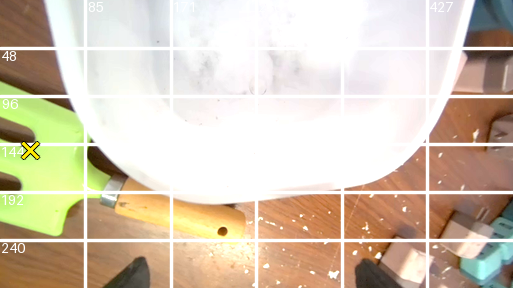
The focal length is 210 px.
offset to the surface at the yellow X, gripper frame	left: 11.1 cm; up: 3.4 cm; forward: 3.0 cm
